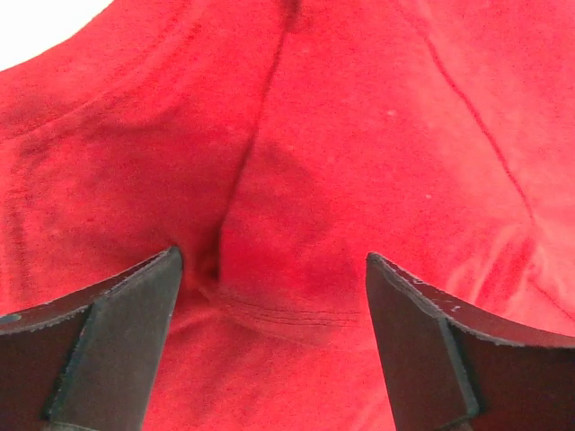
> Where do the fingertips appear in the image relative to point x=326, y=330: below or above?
In the image, the fingertips are above point x=326, y=330.
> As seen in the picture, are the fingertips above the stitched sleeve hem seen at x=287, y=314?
Yes.
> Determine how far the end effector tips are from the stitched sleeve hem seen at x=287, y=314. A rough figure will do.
Around 4 cm to the stitched sleeve hem seen at x=287, y=314.
